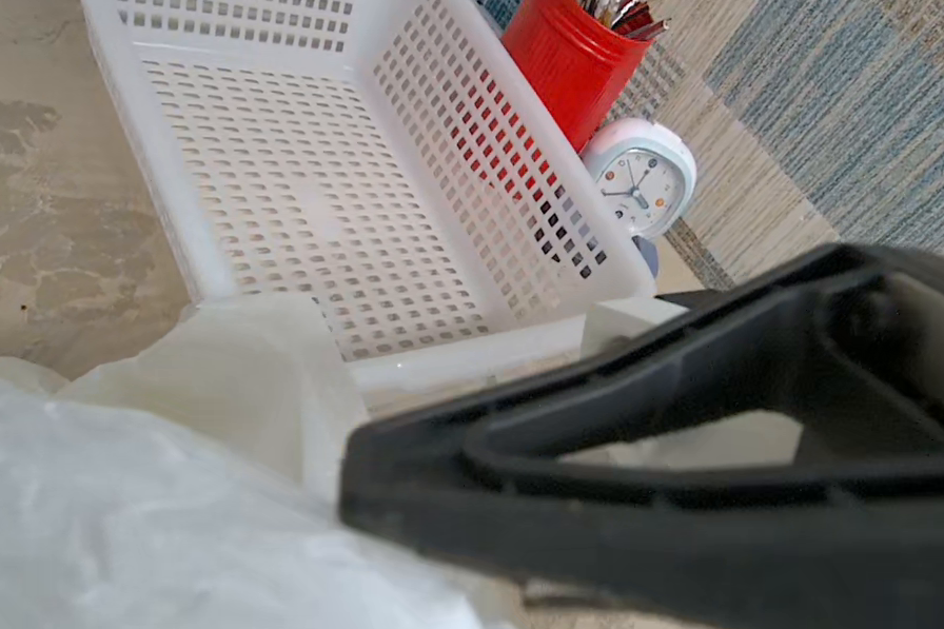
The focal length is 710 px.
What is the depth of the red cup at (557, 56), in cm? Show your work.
Real span ≈ 9.6 cm
Edges: (509, 22), (617, 99)
Apparent span = sqrt((617 - 509)^2 + (99 - 22)^2) = 133 px
Depth = focal length * real span / apparent span = 710 * 9.6 / 133 = 51.2 cm
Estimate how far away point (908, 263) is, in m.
0.096
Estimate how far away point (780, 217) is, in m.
0.698
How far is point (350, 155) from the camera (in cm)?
51.7
